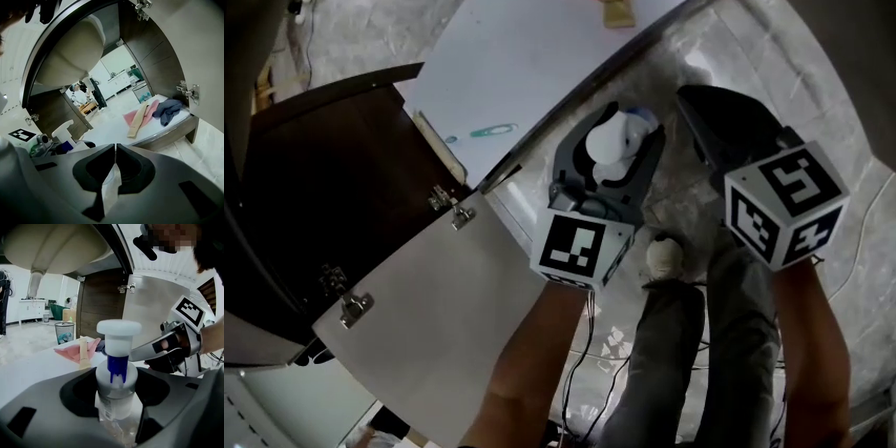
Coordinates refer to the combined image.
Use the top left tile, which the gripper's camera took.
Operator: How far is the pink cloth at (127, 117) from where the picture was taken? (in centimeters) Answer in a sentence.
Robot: Relative to the camera, the pink cloth at (127, 117) sits at a depth of 35.5 cm.
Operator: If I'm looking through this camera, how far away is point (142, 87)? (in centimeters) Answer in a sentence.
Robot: Relative to the camera, point (142, 87) sits at a depth of 63.2 cm.
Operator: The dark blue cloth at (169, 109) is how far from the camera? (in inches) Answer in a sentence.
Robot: Measured from the camera, the dark blue cloth at (169, 109) is 7.6 in away.
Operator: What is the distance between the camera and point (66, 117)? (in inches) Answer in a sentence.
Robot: From the lens, point (66, 117) is about 21.3 in away.
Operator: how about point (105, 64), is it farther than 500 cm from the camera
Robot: no
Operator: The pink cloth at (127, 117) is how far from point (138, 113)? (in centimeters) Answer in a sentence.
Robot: The distance of point (138, 113) from the pink cloth at (127, 117) is about 7.6 cm.
